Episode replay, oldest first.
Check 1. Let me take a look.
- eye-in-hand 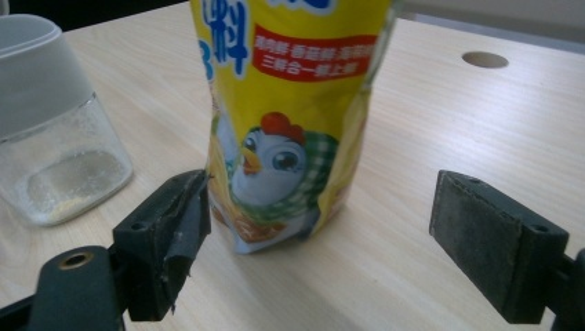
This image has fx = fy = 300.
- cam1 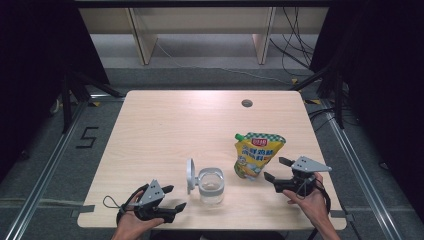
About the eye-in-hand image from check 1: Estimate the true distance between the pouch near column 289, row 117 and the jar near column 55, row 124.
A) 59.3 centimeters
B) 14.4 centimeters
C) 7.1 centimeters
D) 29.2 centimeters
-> B) 14.4 centimeters
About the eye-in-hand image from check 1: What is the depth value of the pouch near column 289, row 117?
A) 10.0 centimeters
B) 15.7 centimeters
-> A) 10.0 centimeters
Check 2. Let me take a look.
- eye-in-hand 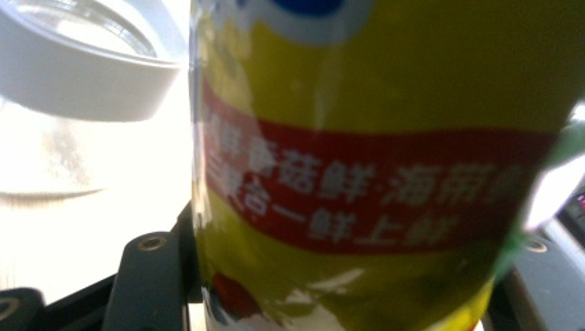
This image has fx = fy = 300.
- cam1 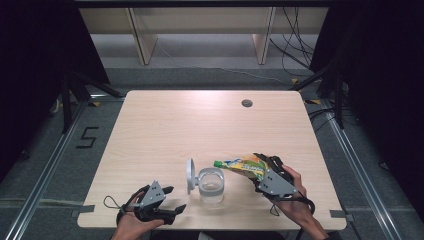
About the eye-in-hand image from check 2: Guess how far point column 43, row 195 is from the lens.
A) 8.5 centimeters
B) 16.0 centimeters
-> B) 16.0 centimeters
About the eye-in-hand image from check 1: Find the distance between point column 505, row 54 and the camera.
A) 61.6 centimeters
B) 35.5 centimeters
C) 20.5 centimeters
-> B) 35.5 centimeters
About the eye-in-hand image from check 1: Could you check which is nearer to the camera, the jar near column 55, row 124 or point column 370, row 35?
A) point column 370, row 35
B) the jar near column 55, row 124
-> A) point column 370, row 35
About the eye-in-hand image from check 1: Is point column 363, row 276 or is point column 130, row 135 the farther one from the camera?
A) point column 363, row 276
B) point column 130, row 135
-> B) point column 130, row 135
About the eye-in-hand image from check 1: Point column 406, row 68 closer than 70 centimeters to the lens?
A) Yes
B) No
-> A) Yes
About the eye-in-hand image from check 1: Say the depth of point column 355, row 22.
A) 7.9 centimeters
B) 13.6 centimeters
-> A) 7.9 centimeters
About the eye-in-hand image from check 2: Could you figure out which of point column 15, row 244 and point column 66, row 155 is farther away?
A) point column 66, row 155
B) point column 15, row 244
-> A) point column 66, row 155
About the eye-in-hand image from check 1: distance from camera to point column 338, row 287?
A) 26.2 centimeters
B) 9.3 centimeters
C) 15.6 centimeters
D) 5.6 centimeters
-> C) 15.6 centimeters
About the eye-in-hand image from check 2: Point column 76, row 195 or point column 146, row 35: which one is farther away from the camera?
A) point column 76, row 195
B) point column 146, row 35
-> B) point column 146, row 35
